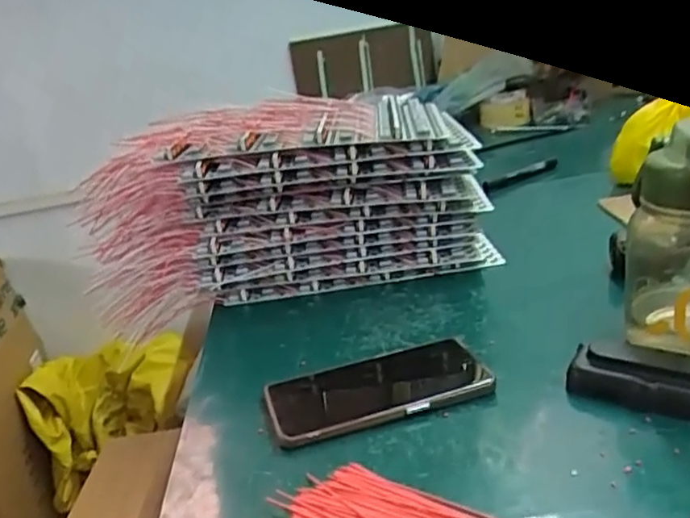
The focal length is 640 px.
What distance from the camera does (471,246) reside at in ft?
2.123

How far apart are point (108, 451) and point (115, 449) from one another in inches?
0.51

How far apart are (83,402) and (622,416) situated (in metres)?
1.285

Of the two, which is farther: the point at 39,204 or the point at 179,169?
the point at 39,204

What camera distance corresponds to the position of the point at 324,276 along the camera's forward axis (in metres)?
0.658

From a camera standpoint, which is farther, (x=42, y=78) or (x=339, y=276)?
(x=42, y=78)

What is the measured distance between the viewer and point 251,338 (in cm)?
64.1

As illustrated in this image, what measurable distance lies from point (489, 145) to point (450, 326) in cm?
46.5

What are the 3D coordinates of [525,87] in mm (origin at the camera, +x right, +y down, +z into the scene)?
(297, -282, 1060)

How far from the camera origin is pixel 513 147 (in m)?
0.976

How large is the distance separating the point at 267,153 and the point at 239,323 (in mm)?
182

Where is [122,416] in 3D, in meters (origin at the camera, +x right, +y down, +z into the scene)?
(-0.492, 0.349, 1.421)

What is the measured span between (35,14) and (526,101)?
836 millimetres

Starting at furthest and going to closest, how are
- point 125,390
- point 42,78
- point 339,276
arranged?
point 125,390
point 42,78
point 339,276

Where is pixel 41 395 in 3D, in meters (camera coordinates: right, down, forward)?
(-0.630, 0.283, 1.329)

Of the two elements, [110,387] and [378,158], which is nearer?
[378,158]

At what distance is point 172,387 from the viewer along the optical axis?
1306mm

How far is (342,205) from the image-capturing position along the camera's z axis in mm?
619

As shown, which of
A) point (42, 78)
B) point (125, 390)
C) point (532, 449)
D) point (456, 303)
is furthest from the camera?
point (125, 390)

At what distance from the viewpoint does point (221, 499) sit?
0.405 metres

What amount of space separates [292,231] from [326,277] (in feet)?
0.197

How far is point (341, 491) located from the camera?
1.268 ft

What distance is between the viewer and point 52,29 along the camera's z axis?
1022mm
